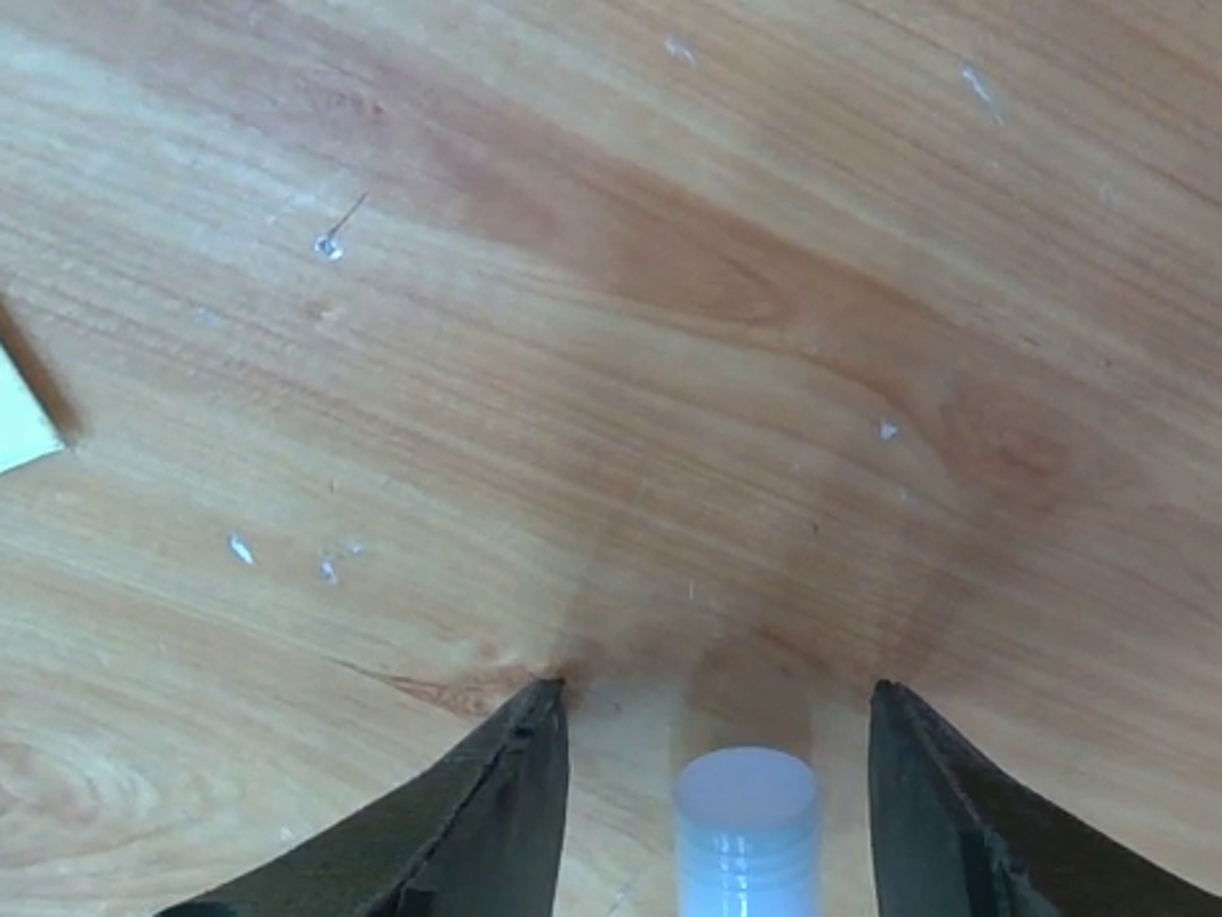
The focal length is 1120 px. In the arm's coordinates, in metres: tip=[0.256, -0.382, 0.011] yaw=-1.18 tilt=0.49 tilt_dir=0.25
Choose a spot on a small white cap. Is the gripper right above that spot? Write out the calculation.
Small white cap: at (747, 791)
Spot straight below the gripper: (713, 685)
Error right in the image: about 0.005 m
Error up in the image: about -0.013 m
Image right, in the arm's axes = (cos(yaw), sin(yaw)) = (cos(-1.18), sin(-1.18)) = (0.381, -0.925)
Image up, in the arm's axes = (-sin(yaw), cos(yaw)) = (0.925, 0.381)
Move = error right * image right + error up * image up = 0.005 * (0.381, -0.925) + (-0.013) * (0.925, 0.381) = (-0.010, -0.010) m
Goal = tip + move = (0.256, -0.382) + (-0.010, -0.010) = (0.246, -0.392) m
Distance to move = sqrt((-0.010)^2 + (-0.010)^2) = 0.014 m
Lined up (within 0.02 m)? 0.014 < 0.02, so yes
